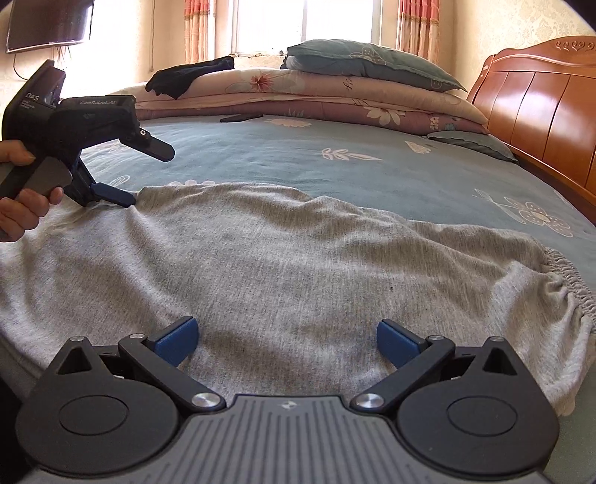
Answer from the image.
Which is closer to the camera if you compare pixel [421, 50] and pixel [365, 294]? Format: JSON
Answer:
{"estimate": "pixel [365, 294]"}
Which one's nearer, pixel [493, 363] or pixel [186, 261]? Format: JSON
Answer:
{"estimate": "pixel [493, 363]"}
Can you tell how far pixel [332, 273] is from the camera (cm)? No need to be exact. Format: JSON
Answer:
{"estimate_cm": 19}
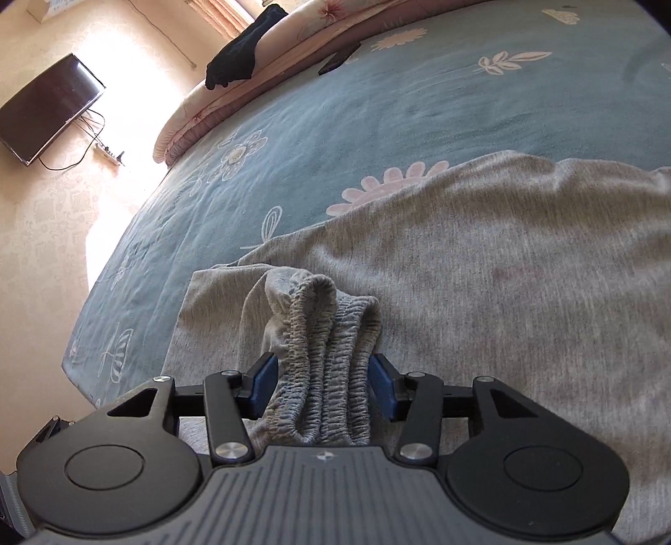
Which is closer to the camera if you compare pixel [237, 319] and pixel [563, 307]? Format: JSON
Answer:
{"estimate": "pixel [563, 307]"}
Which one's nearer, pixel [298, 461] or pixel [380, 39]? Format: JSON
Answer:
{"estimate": "pixel [298, 461]"}
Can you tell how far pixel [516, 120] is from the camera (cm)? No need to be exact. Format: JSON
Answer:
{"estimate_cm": 23}
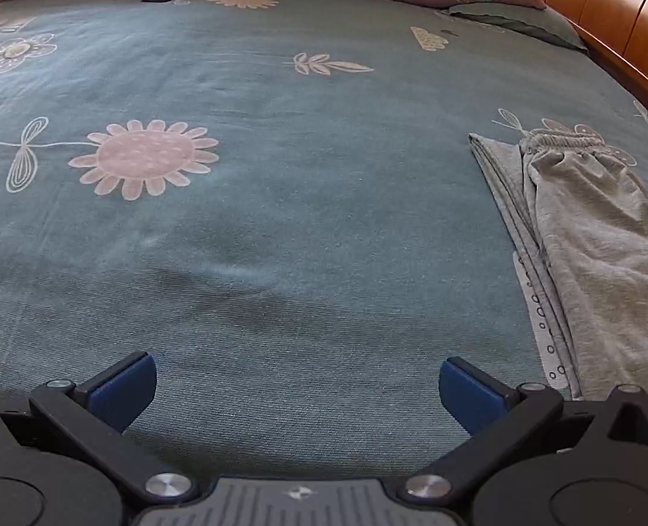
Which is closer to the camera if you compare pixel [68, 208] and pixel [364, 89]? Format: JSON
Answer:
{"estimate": "pixel [68, 208]"}
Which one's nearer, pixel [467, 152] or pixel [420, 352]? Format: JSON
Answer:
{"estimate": "pixel [420, 352]"}
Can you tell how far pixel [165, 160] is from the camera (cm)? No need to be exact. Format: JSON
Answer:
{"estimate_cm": 38}
